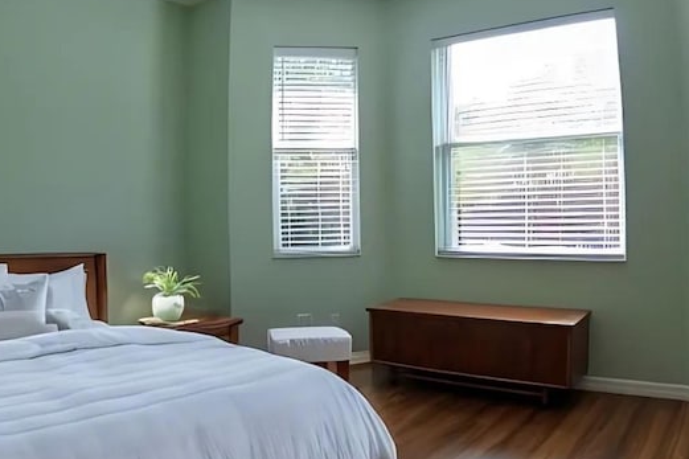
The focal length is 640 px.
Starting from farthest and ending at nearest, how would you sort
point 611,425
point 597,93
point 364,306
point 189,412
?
point 364,306, point 597,93, point 611,425, point 189,412

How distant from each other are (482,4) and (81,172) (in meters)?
3.10

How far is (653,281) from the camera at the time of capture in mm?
4001

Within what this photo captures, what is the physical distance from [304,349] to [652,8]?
3044 mm

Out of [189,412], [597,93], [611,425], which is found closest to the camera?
[189,412]

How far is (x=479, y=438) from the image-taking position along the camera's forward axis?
132 inches

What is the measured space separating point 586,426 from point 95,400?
8.57 ft

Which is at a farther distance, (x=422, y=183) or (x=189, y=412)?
(x=422, y=183)

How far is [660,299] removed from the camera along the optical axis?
3989 mm

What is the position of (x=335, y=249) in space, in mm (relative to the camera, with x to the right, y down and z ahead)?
(-73, 155, 4996)

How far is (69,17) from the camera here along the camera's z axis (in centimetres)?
440

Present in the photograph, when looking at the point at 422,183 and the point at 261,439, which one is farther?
the point at 422,183

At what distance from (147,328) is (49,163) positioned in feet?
5.60

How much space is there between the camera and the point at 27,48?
4183mm

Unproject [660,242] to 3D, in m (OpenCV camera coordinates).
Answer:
(1.97, 0.08, 3.97)

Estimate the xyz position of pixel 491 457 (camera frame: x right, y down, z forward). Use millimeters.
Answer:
(707, 1094, 3098)

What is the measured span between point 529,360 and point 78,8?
3858mm

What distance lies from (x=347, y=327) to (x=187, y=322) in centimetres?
123

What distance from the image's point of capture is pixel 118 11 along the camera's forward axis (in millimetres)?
4671

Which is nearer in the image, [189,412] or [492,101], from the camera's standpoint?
[189,412]

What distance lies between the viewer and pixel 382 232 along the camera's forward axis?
5.02m

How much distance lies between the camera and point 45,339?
2.91 m

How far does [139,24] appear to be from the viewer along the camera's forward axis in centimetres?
480
